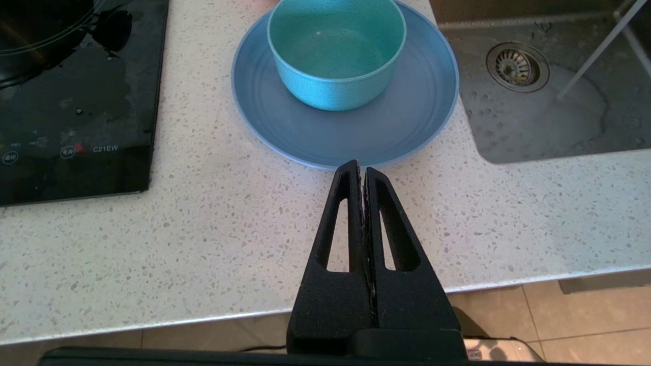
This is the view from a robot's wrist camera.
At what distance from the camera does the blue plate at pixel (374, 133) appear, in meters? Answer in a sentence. In camera coordinates, the blue plate at pixel (374, 133) has a depth of 0.297 meters.
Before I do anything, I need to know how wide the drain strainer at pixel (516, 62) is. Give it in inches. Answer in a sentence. The estimated width of the drain strainer at pixel (516, 62) is 2.5 inches.
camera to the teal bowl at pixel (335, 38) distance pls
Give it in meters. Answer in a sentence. The z-distance from the camera to the teal bowl at pixel (335, 38) is 0.328 meters.
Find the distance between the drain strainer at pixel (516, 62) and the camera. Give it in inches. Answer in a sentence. From the lens, the drain strainer at pixel (516, 62) is about 13.6 inches away.
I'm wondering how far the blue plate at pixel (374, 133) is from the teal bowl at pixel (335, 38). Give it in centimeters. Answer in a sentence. distance from the teal bowl at pixel (335, 38) to the blue plate at pixel (374, 133) is roughly 11.0 centimeters
